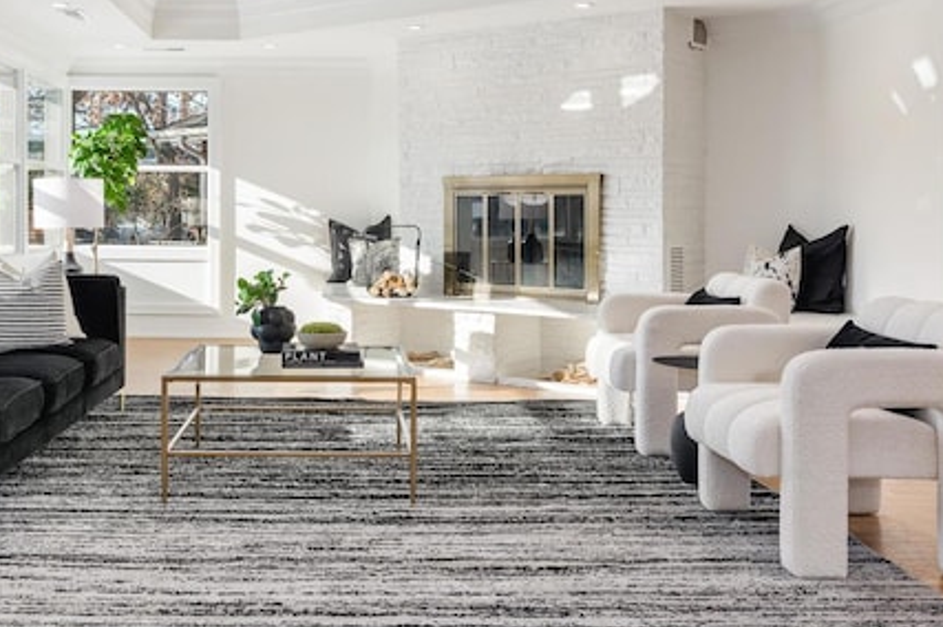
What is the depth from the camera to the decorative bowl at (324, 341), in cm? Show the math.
Opposite edges: (298, 341), (345, 341)
True span parallel to the image plane ~ 20.4 cm
Span in pixels = 345 - 298 = 47 px
Focal length ~ 1110 px
Depth = focal length * true span / span in pixels = 1110 * 20.4 / 47 = 481.8 cm
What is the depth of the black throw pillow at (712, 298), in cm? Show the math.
Opposite edges: (686, 299), (742, 299)
True span parallel to the image plane ~ 27.0 cm
Span in pixels = 742 - 686 = 56 px
Depth = focal length * true span / span in pixels = 1110 * 27.0 / 56 = 535.2 cm
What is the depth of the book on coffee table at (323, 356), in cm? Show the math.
Opposite edges: (282, 357), (363, 357)
True span parallel to the image plane ~ 33.5 cm
Span in pixels = 363 - 282 = 81 px
Depth = focal length * true span / span in pixels = 1110 * 33.5 / 81 = 459.1 cm
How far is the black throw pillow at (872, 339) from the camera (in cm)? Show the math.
Opposite edges: (826, 344), (936, 345)
True span parallel to the image plane ~ 38.1 cm
Span in pixels = sqrt((936 - 826)**2 + (345 - 344)**2) = 110 px
Depth = focal length * true span / span in pixels = 1110 * 38.1 / 110 = 384.5 cm
